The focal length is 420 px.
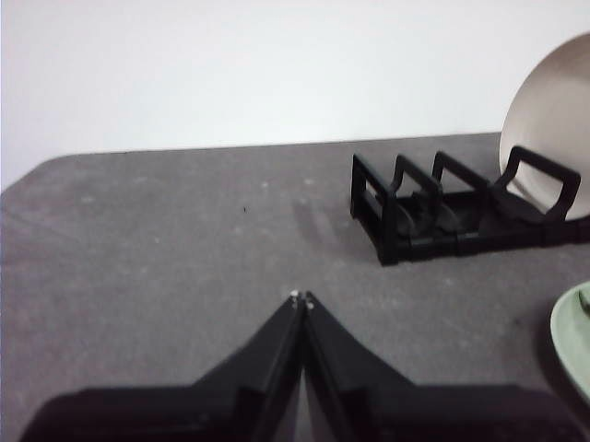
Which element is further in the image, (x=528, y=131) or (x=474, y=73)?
(x=474, y=73)

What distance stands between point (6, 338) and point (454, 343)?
1.147 ft

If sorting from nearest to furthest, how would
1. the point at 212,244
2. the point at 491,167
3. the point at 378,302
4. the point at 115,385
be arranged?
the point at 115,385 → the point at 378,302 → the point at 212,244 → the point at 491,167

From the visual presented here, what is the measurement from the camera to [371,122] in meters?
0.79

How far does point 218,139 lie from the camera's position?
769mm

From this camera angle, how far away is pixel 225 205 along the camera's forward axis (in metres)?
0.54

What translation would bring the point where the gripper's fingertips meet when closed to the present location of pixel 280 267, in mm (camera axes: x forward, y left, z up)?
(283, 21, -19)

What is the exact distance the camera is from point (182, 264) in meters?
0.42

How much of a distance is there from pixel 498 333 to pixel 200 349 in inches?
9.06

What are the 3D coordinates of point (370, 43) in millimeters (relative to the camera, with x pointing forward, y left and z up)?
(729, -118, 309)

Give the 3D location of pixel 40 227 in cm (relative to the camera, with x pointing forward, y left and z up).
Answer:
(49.5, 30.7, -0.7)

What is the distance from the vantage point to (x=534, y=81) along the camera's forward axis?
0.51 metres

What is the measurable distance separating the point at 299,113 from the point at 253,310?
496 mm

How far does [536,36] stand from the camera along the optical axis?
75.9 centimetres

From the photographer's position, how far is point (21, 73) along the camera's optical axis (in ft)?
2.24

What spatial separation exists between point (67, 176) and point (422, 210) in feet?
1.74

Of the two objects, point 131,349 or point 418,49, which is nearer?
point 131,349

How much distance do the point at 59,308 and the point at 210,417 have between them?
37.2 cm

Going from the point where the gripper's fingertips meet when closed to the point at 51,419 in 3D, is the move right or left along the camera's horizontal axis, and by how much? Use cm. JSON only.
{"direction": "left", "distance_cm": 3.1}

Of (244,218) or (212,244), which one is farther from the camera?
(244,218)

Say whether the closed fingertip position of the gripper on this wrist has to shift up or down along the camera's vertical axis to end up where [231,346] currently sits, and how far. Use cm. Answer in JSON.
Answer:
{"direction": "down", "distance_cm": 6.9}

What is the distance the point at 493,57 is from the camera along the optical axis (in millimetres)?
768

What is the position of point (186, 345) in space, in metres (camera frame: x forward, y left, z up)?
(0.322, 0.088, -0.095)

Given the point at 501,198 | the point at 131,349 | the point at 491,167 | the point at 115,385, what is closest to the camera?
the point at 115,385

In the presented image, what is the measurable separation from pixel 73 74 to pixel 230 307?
0.56m

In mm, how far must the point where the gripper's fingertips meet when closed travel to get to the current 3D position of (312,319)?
24

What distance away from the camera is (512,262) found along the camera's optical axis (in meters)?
0.42
